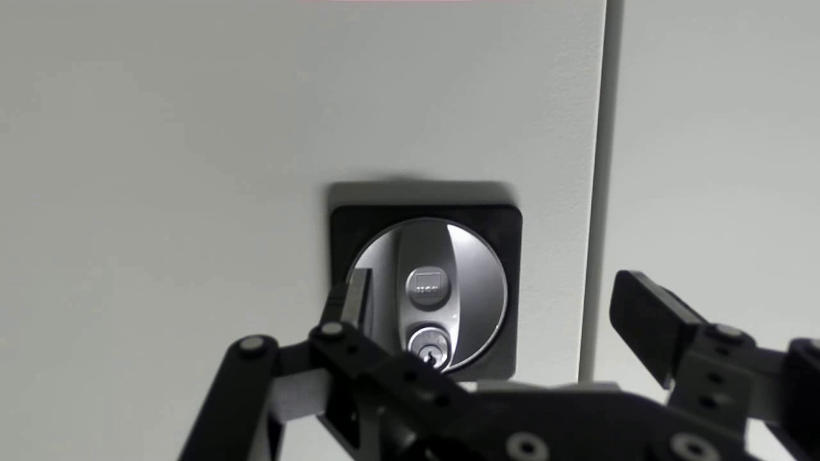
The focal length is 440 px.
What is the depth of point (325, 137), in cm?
18.9
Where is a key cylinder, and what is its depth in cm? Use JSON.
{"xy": [431, 344], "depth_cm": 19.1}
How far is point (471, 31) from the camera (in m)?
0.183
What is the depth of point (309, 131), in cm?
18.8
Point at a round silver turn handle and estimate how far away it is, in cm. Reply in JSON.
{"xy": [428, 289], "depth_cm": 18.9}
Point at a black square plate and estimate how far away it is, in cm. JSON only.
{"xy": [503, 225], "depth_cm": 19.6}
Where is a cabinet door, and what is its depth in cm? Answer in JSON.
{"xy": [193, 161], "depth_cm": 18.9}
